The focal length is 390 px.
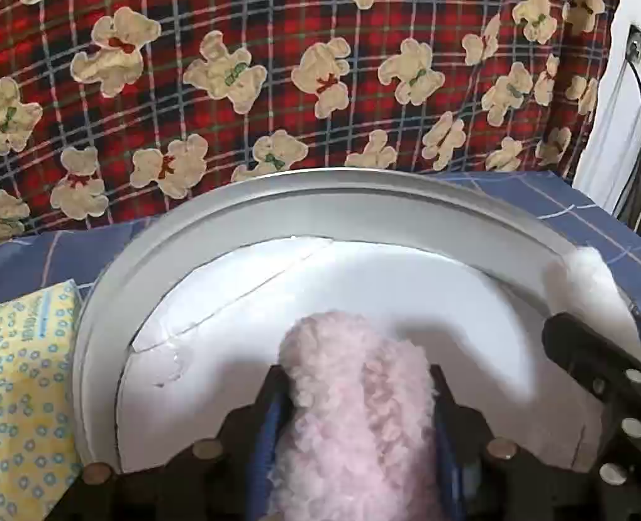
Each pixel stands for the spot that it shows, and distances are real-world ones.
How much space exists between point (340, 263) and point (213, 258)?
0.088 metres

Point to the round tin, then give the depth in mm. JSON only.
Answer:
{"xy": [265, 192], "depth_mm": 250}

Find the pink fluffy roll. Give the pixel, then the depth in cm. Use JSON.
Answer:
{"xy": [360, 435], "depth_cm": 8.9}

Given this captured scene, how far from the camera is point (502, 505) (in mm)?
57

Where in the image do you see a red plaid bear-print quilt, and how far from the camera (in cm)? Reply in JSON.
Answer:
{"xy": [240, 7], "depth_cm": 26.4}

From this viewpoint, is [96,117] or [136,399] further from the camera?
[96,117]

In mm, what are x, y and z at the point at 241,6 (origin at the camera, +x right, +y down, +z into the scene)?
(-70, -209, 263)

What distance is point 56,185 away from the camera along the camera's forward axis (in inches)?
11.12

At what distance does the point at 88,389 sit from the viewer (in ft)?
0.407

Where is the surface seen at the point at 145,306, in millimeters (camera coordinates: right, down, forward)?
(-98, 24, 199)

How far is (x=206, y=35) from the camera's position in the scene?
0.267 metres

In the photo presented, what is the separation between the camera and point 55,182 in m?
0.280

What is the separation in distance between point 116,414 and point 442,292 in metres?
0.211

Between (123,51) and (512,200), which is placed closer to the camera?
(123,51)

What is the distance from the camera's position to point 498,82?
0.386m

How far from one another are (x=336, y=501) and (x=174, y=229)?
17.4 cm

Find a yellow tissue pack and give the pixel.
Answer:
(1, 416)

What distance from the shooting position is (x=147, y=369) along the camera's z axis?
0.181 meters

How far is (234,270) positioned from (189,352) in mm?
70

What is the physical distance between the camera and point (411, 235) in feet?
0.936

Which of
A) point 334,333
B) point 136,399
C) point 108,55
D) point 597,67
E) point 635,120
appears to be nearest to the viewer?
point 334,333
